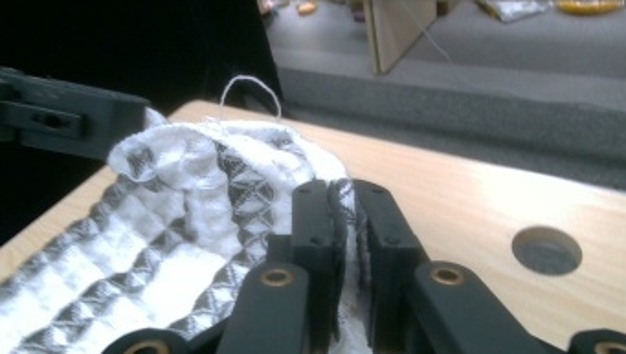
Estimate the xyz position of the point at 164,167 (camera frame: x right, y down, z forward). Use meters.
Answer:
(-0.046, -0.003, 0.123)

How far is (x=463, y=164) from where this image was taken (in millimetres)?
418

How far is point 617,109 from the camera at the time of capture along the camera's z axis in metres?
1.318

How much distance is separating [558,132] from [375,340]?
1464 mm

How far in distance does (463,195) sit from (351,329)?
332 millimetres

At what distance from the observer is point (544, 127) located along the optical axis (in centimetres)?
134.2

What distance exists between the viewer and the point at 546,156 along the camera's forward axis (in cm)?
125.0

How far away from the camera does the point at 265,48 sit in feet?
4.648

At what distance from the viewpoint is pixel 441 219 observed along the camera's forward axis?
37.3 cm

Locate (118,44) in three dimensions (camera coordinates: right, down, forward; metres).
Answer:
(-0.603, -0.409, 1.218)

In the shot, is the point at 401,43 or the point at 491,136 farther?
the point at 401,43

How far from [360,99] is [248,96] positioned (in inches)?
19.37

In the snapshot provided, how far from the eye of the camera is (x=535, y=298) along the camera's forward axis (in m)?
0.301

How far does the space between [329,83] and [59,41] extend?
1.073m

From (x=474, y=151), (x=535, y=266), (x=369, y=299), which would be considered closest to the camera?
(x=369, y=299)

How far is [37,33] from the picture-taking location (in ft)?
3.405

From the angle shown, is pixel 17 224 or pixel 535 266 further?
pixel 17 224
